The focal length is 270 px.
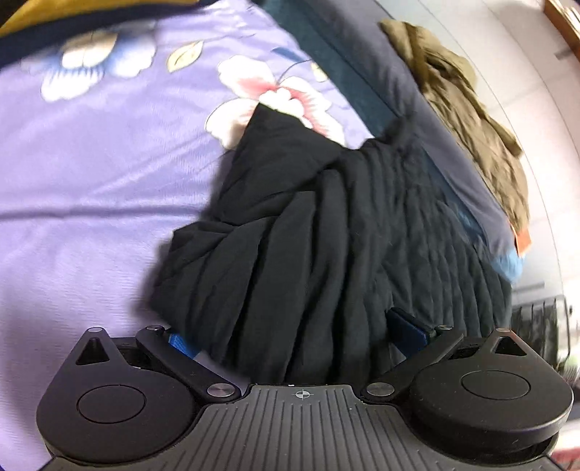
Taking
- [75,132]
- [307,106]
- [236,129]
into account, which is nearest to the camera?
[75,132]

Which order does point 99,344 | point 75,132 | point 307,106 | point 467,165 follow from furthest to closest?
point 467,165 > point 307,106 > point 75,132 > point 99,344

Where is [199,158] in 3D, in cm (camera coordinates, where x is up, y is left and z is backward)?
(6.1, 6.5, -17.2)

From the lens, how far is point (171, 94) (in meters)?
0.172

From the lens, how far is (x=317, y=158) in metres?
0.177

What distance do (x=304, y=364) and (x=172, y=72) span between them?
23.7cm

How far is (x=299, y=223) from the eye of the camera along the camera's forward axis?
142 mm

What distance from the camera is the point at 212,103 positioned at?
19.4cm

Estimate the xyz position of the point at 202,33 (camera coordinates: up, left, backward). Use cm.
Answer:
(23.1, 9.9, -21.1)

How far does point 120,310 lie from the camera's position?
11.5cm

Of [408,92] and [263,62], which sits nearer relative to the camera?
[263,62]

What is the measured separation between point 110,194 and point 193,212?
5.4 cm

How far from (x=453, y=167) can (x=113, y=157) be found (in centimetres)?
73.5

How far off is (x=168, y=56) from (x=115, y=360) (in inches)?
9.58

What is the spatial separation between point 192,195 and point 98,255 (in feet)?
0.228

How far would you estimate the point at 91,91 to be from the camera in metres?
0.131

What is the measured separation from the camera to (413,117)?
24.61 inches

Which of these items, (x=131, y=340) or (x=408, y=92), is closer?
(x=131, y=340)

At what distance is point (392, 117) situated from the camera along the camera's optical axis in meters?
0.669

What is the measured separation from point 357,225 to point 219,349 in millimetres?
102

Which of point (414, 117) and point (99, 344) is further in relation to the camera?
point (414, 117)

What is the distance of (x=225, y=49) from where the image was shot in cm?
22.4

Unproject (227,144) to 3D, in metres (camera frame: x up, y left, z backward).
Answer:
(0.077, 0.050, -0.189)
